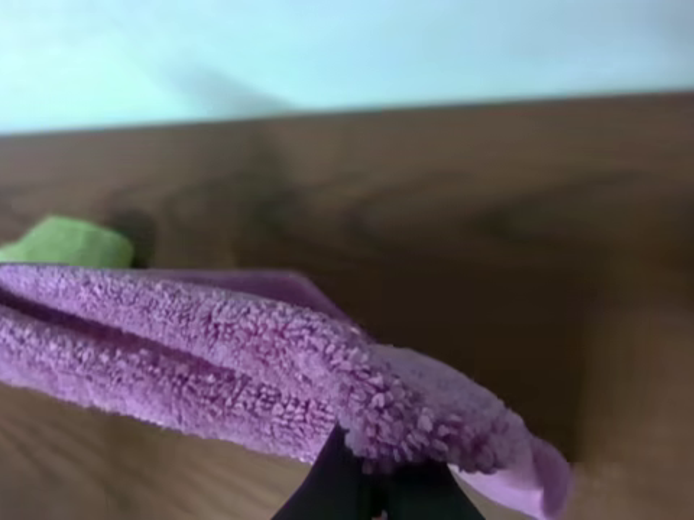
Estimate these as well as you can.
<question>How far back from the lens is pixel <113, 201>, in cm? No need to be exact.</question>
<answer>Roughly 50 cm</answer>
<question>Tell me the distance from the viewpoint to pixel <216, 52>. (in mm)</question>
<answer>Roughly 414 mm</answer>
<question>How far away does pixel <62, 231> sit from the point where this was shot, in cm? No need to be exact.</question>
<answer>Roughly 42 cm</answer>
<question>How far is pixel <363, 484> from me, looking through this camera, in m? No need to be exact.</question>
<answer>Roughly 0.06 m</answer>
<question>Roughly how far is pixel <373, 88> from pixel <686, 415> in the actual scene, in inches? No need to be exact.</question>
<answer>Roughly 13 in</answer>
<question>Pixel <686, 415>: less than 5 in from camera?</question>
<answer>No</answer>
